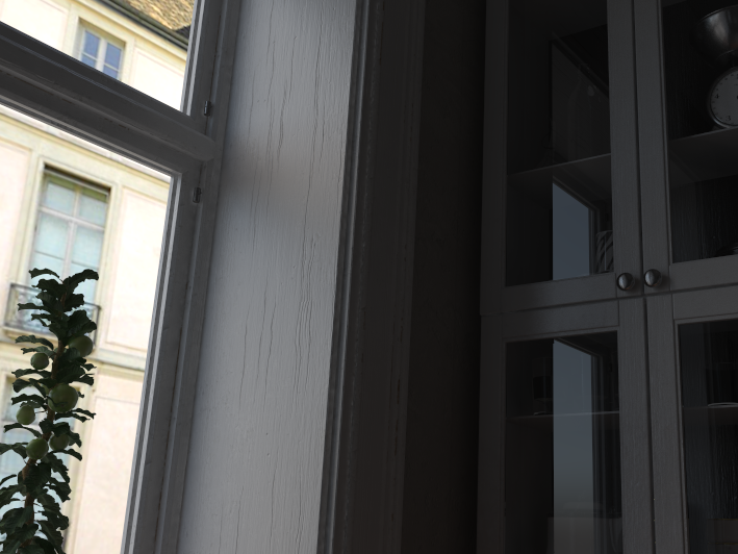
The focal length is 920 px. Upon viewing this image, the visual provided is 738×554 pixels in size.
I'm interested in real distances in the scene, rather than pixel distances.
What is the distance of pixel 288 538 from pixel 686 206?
3.39 ft

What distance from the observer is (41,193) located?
233 inches

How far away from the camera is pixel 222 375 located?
1.95 m

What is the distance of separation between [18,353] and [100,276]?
0.76m

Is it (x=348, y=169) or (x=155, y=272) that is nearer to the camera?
(x=348, y=169)

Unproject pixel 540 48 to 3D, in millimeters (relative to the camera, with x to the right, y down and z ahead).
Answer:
(420, -561, 2218)

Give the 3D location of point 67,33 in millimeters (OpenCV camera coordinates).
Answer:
(-1977, -1602, 6219)

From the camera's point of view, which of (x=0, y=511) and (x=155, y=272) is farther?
(x=155, y=272)

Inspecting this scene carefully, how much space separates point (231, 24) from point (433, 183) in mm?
616

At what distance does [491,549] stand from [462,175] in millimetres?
882

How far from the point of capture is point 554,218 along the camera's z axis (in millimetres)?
2074

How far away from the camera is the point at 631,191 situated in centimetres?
196

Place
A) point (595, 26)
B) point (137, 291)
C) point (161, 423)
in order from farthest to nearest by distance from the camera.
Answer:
point (137, 291)
point (595, 26)
point (161, 423)

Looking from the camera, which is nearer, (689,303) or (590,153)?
(689,303)

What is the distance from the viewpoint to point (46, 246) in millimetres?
5914

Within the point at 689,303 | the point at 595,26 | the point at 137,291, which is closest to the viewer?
the point at 689,303

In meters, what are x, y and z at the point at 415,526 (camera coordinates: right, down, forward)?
(0.10, 0.52, 1.93)

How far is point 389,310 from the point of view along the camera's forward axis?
1.90 metres

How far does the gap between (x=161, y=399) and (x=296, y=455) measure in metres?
0.35

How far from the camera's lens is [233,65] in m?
2.20

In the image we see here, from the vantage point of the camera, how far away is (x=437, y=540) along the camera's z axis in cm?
198

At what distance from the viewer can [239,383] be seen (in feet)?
6.28

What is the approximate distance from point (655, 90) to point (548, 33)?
0.36m
